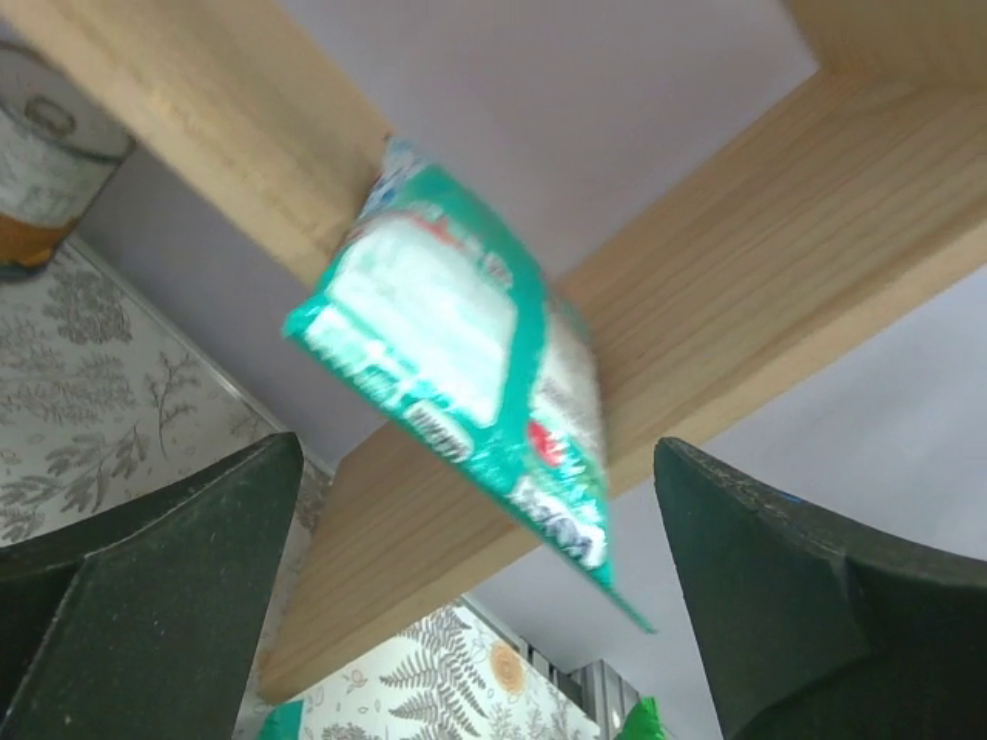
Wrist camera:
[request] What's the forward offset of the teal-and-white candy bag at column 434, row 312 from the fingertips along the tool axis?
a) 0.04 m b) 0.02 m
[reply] a)
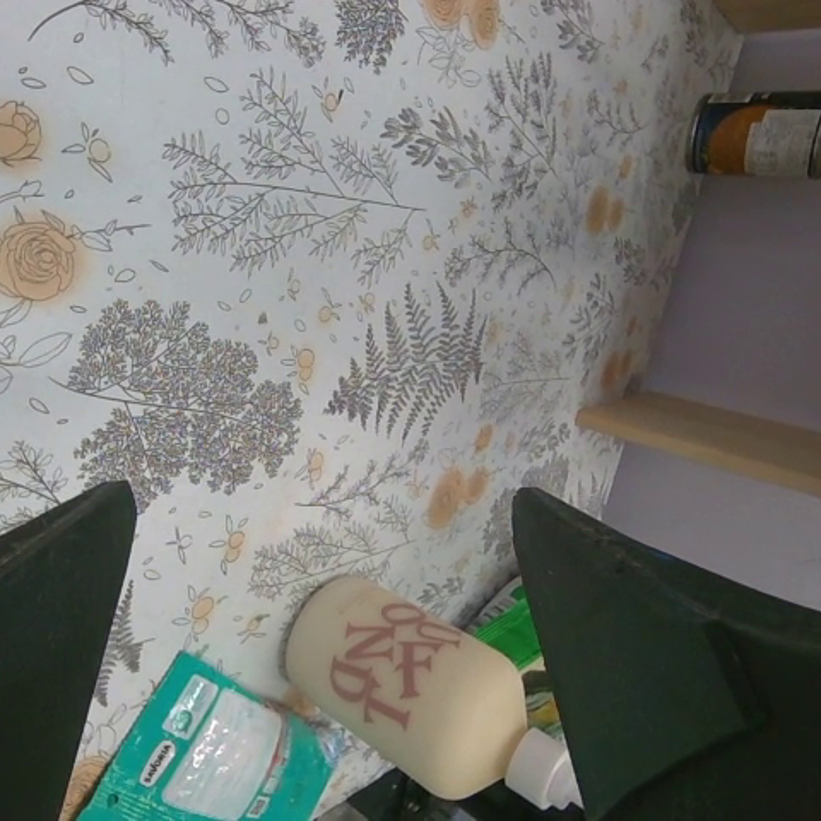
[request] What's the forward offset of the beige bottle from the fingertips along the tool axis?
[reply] 0.03 m
